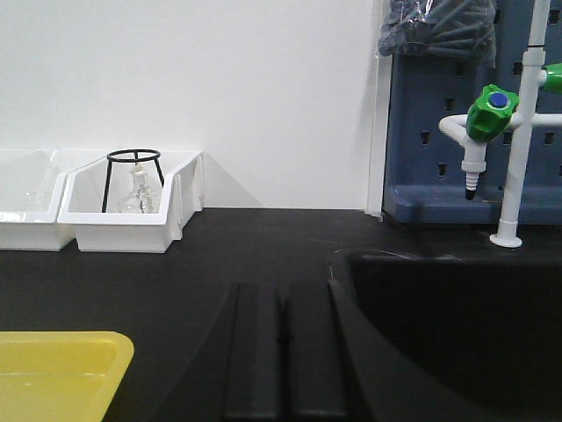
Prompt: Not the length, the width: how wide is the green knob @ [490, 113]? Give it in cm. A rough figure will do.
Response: 4 cm

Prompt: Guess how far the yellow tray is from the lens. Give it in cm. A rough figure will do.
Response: 39 cm

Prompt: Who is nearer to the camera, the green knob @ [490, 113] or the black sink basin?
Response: the green knob

